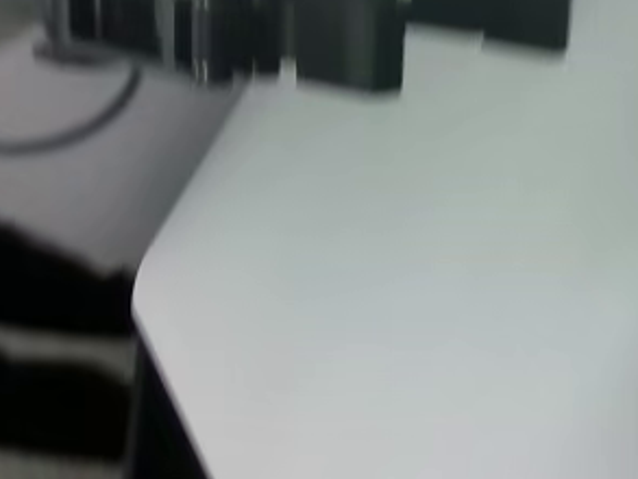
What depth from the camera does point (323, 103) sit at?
680 millimetres

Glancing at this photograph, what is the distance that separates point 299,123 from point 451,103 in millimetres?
128

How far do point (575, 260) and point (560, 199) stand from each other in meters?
0.030

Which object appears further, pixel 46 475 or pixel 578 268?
pixel 46 475

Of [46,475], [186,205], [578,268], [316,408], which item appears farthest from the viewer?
[46,475]

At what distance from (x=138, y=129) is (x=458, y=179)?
289 mm

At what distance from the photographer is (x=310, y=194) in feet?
2.153

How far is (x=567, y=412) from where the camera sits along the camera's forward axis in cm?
45.9

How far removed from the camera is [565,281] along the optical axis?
1.586 ft

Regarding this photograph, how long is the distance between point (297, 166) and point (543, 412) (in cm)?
24.9

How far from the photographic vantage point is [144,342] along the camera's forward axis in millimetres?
754

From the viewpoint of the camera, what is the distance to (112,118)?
76.9 centimetres

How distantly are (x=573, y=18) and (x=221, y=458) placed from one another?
0.262 meters

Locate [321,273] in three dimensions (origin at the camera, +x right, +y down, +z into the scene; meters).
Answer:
(0.001, 0.016, 0.621)

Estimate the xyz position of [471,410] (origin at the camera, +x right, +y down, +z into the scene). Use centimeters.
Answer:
(5.8, 6.4, 50.0)

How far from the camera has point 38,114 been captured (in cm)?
77.0

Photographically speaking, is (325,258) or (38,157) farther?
(38,157)

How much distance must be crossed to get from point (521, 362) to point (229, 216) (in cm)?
26.5

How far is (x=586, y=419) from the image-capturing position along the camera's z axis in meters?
0.449

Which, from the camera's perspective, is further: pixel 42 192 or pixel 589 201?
pixel 42 192

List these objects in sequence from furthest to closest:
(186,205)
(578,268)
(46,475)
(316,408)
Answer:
1. (46,475)
2. (186,205)
3. (316,408)
4. (578,268)

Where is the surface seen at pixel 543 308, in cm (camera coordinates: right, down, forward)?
(8.3, 2.6, 48.7)

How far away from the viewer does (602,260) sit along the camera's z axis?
1.547ft
